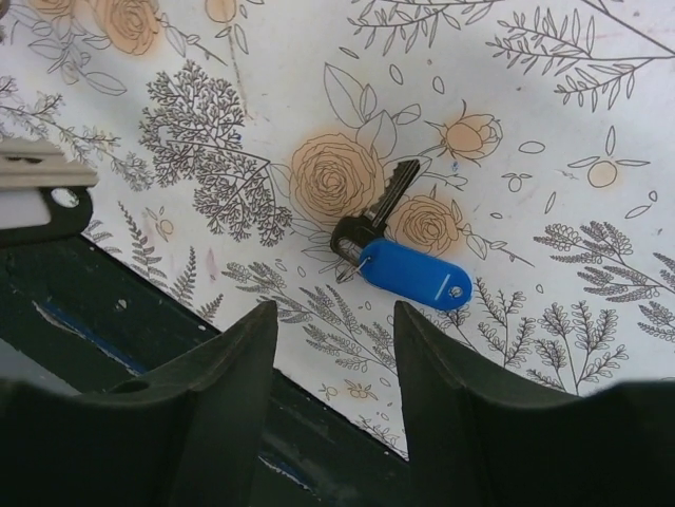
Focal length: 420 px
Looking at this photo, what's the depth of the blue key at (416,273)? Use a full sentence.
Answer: As far as I can tell, the blue key at (416,273) is 17.3 centimetres from the camera.
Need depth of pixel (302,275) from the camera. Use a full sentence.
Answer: The distance from the camera to pixel (302,275) is 19.5 centimetres.
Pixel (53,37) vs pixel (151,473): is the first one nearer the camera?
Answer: No
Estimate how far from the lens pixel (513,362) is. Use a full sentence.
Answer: From the lens, pixel (513,362) is about 18.4 centimetres away.
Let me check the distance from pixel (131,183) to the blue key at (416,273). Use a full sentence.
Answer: The vector from pixel (131,183) to the blue key at (416,273) has a length of 14.2 centimetres.
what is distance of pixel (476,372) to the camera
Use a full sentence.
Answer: Pixel (476,372) is at a depth of 8.4 centimetres.
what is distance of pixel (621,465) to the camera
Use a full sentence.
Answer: In this image, the depth of pixel (621,465) is roughly 3.5 centimetres.
